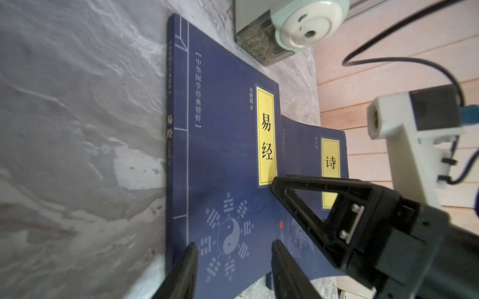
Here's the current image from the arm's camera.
Question: The navy book at <223, 116> within 20 cm of the fingers' ends? Yes or no?
Answer: Yes

